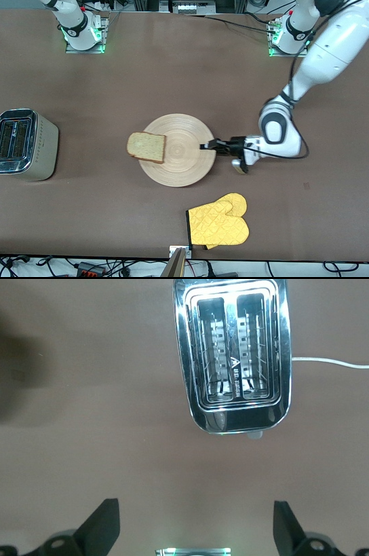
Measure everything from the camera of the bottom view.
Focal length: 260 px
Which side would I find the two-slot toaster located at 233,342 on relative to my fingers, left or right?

right

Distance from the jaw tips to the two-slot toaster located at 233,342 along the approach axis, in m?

approx. 0.23 metres

